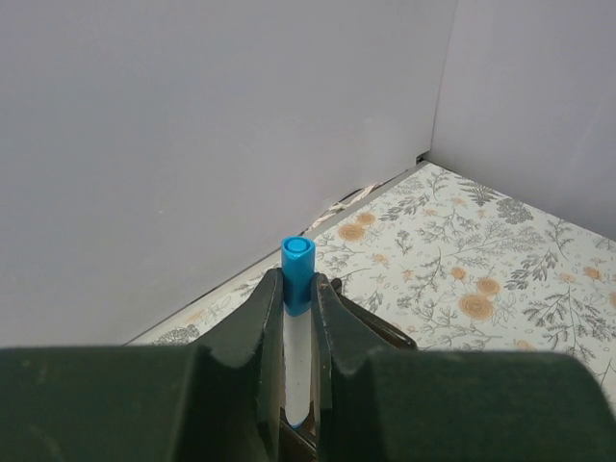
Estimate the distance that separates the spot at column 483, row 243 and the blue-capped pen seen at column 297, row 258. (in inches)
Best guess: 19.2 in.
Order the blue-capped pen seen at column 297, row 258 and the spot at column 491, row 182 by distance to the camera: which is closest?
The blue-capped pen seen at column 297, row 258, by the look of it.
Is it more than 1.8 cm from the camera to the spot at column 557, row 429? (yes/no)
yes
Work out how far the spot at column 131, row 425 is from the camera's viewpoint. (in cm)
The camera is 3.0 cm from the spot at column 131, row 425.
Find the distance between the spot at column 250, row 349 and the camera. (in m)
0.073 m from the camera.
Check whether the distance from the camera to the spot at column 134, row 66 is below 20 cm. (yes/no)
no
